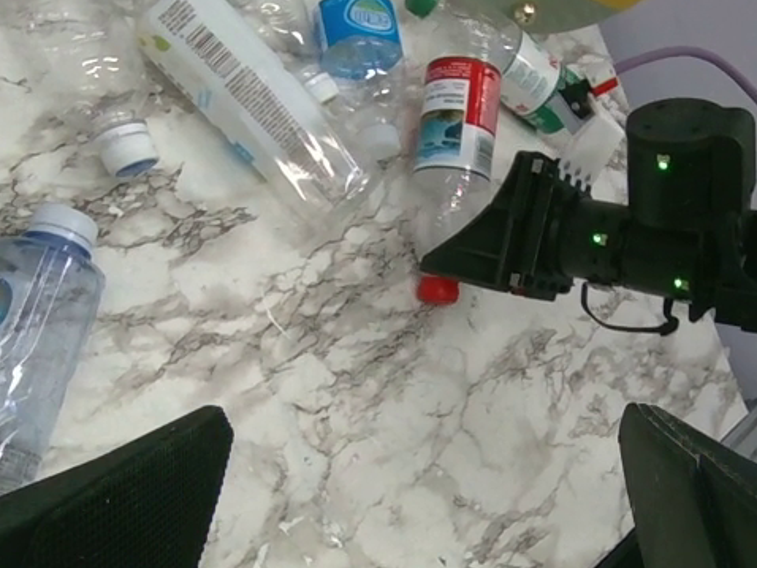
If you packed items into a bag while scanning the picture left to right, would the white cap near (125, 143) go in after the red cap near (437, 291)?

no

A guess about which side of the white cap near (125, 143) the red cap near (437, 291) is on turned out correct. Which side was guessed, left or right?

right

